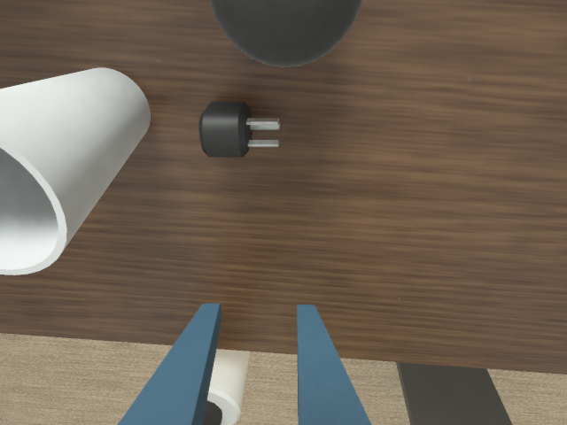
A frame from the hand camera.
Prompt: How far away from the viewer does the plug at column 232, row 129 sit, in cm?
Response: 18.6 cm

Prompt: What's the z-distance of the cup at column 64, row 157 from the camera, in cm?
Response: 13.1 cm

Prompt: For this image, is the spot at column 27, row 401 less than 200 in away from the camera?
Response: Yes

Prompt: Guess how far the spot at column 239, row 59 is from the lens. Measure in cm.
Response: 20.1 cm

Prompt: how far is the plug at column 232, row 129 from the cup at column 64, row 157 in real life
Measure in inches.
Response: 3.2 in

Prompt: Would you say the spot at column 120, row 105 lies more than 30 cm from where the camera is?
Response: No

